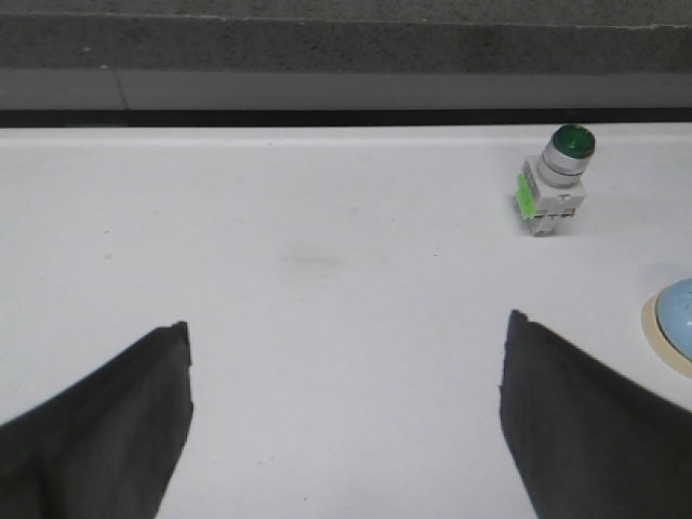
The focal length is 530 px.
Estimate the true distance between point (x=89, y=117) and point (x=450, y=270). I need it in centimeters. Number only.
28.7
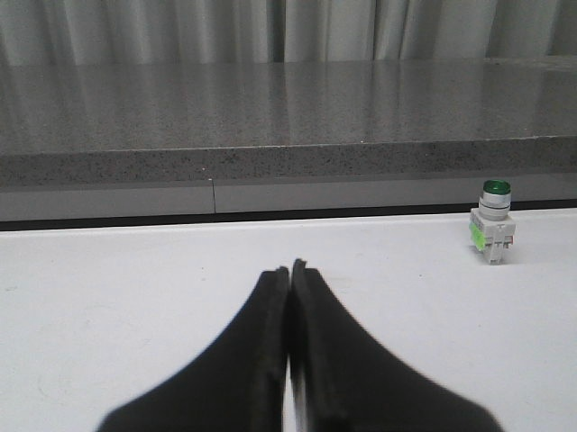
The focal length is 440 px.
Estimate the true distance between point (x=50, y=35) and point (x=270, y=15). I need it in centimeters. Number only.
51.7
